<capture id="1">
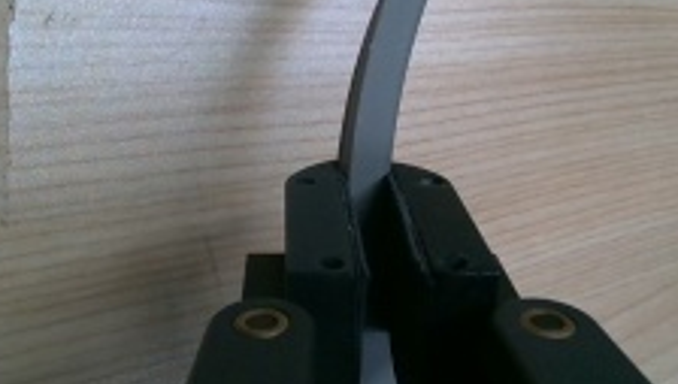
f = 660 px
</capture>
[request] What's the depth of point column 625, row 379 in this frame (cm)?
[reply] 6.4 centimetres
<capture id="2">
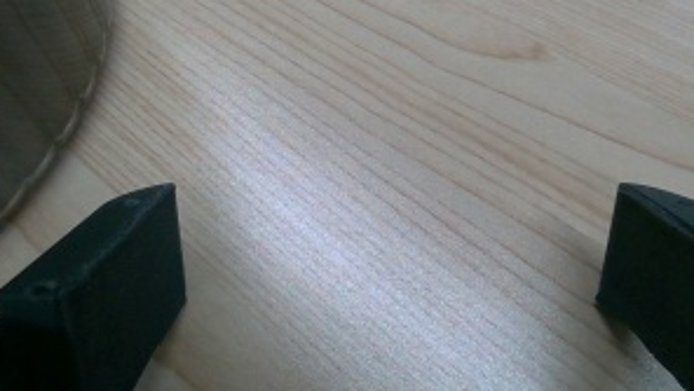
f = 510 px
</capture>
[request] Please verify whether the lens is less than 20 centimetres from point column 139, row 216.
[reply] Yes
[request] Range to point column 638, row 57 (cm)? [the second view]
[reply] 12.6 centimetres
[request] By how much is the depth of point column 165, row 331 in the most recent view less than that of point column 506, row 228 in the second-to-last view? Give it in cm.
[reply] 7.4 centimetres
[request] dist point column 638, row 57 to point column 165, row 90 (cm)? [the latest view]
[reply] 11.8 centimetres
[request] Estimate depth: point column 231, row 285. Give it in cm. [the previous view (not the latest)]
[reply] 13.1 centimetres
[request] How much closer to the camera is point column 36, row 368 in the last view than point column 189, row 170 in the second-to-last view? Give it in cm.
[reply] 6.3 centimetres
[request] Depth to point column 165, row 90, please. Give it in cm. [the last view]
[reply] 12.3 centimetres
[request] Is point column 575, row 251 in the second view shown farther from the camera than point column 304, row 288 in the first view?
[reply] Yes
